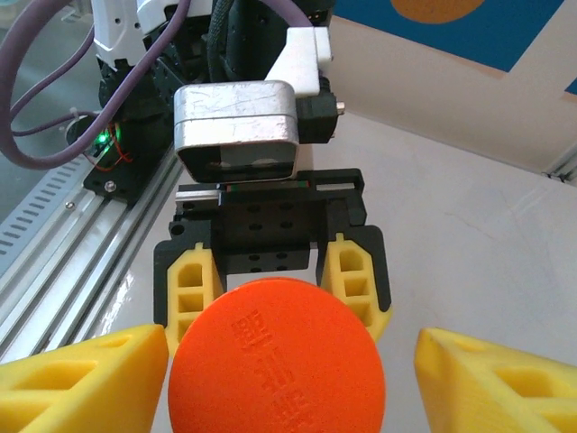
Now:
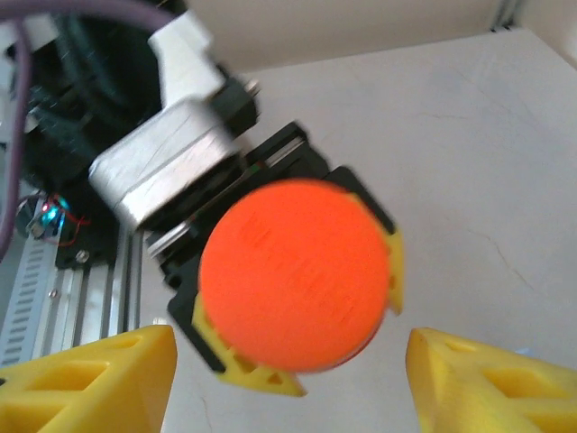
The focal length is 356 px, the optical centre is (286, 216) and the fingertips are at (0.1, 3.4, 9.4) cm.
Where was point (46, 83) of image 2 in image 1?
[181, 44]
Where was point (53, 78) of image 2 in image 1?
[191, 43]
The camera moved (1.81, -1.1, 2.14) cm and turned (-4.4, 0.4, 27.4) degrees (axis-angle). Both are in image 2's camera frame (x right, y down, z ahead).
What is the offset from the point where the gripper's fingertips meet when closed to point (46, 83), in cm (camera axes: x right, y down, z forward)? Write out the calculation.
In image 1: (181, 44)
Lens distortion: small
Without the rotation = (181, 44) rotated by (4.4, -0.4, -27.4) degrees = (98, 82)
Parallax in x = 98 - 46 = 52 px
Pixels from centre = 98 - 286 = -188 px
Depth = (focal length × move right - pixels from centre × move ahead) / parallax = (356 × 1.81 - (-188) × 2.14) / 52 = (644.36 - (-402.32)) / 52 = 1046.68 / 52 = 20.1 cm
Right of the camera ≈ -13.7 cm
Down from the camera ≈ -7.7 cm
From the fingertips = (right, down, depth) - fingertips = (-13.7, -7.7, 20.1) - (0.1, 3.4, 9.4) = (-13.8, -11.1, 10.7) cm
Would the fingertips close on that exact spot? no
